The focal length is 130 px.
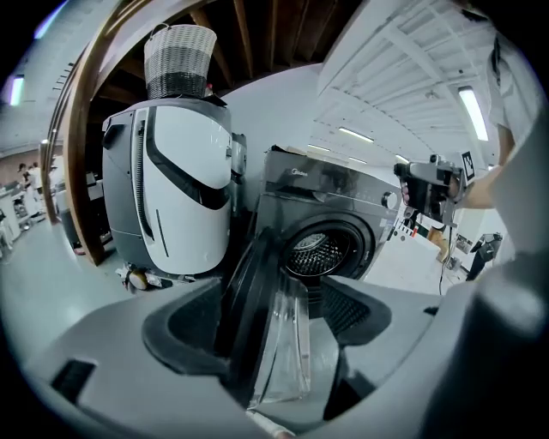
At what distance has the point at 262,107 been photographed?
1.39m

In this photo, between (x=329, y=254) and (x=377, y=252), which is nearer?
(x=377, y=252)

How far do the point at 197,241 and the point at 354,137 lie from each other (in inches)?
205.24

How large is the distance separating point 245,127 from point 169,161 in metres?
1.45

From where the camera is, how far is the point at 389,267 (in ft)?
6.28

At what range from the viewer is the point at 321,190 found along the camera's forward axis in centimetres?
39.0

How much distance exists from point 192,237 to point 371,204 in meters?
0.76

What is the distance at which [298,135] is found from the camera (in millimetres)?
1623

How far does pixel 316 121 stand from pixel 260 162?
306.5 centimetres

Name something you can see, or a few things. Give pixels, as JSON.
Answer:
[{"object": "door", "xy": [242, 291]}, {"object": "woven basket", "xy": [177, 61]}]

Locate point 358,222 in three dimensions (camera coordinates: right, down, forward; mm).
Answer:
(320, 17, 439)

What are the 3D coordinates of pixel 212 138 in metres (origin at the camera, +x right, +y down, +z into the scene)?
(-0.262, -0.343, 0.478)

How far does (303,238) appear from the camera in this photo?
458mm

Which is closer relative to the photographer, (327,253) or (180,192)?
(180,192)

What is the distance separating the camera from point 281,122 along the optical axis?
1515 millimetres

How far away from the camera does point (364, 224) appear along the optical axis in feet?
1.45

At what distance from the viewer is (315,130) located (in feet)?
12.87

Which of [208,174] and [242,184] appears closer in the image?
[208,174]
